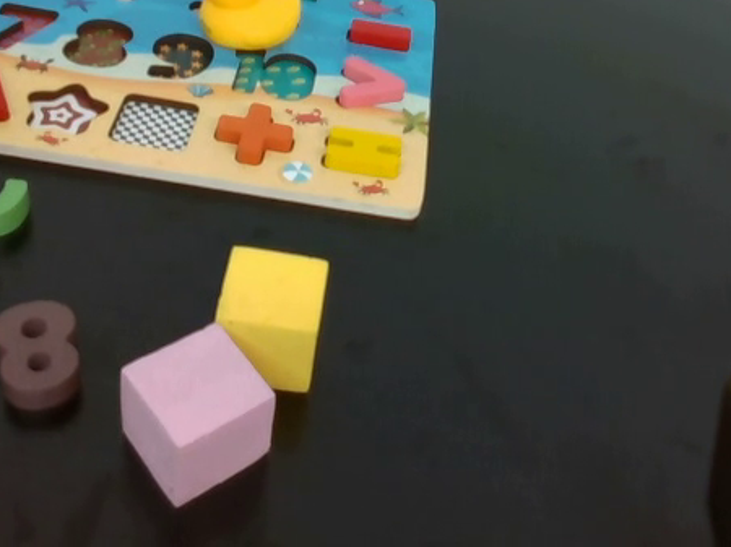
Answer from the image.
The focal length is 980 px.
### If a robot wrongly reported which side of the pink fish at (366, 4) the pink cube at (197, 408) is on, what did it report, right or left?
right

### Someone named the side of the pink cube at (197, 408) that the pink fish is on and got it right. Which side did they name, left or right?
right

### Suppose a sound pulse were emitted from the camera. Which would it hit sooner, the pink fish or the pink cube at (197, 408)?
the pink cube

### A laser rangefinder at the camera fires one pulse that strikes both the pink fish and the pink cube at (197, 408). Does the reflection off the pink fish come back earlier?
no

